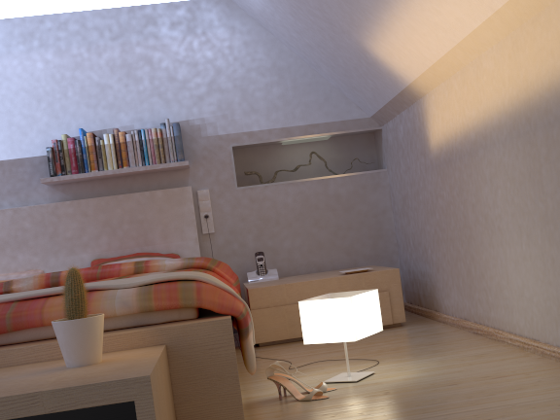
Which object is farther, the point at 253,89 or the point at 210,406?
the point at 253,89

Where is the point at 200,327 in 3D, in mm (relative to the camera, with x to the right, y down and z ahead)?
(-244, 362, 2655)

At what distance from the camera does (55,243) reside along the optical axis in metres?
5.51

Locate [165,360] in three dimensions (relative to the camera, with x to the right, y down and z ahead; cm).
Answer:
(-34, 45, 255)

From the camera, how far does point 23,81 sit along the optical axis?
5647 mm

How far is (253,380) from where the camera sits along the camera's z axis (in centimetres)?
363

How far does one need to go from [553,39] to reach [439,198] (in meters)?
1.75

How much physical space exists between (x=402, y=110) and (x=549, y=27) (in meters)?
2.23

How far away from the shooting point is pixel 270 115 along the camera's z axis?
5755 mm

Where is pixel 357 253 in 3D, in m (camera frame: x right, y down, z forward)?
(0.52, 0.29, 5.75)

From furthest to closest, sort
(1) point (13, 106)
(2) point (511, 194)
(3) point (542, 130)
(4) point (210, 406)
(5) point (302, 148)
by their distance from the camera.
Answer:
(5) point (302, 148) → (1) point (13, 106) → (2) point (511, 194) → (3) point (542, 130) → (4) point (210, 406)

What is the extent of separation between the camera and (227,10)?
227 inches

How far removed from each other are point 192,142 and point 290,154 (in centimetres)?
74

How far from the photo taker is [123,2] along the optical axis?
571cm

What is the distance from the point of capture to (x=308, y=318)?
10.8 ft

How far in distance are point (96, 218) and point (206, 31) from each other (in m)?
1.42

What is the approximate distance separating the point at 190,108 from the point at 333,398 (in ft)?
10.2

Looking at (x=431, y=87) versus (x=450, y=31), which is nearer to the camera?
(x=450, y=31)

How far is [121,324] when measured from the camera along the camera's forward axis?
2.77 meters

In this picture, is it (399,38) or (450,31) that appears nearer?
(450,31)

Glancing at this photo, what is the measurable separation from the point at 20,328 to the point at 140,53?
3.31m

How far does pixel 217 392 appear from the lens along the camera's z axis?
265cm

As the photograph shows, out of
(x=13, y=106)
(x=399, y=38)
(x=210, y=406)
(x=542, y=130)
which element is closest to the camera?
(x=210, y=406)
